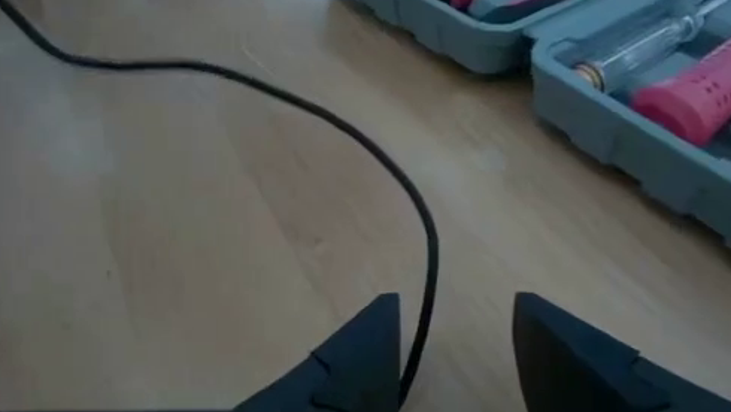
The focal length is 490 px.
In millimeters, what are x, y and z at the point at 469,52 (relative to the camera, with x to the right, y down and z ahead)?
(37, -54, 172)

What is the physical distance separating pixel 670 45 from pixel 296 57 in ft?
0.464

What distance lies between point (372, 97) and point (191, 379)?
114 mm

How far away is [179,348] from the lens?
0.119 m

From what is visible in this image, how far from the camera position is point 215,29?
21.9cm

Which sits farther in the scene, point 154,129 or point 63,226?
point 154,129

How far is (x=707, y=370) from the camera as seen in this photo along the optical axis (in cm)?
10.6

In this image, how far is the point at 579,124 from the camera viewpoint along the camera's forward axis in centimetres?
14.5

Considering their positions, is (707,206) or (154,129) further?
(154,129)

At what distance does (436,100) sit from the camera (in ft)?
0.590

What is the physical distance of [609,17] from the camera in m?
0.168

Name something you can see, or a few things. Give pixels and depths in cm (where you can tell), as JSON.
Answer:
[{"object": "loose wire", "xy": [428, 273]}, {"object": "table", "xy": [228, 184], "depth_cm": 15.6}]

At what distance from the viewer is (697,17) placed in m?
0.177

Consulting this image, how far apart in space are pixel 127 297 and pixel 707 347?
148mm

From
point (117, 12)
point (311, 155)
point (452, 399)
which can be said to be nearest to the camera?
point (452, 399)

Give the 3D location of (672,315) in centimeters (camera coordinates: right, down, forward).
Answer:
(7.9, 2.8, 11.7)

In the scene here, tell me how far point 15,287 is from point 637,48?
0.202 meters

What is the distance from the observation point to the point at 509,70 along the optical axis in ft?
0.598
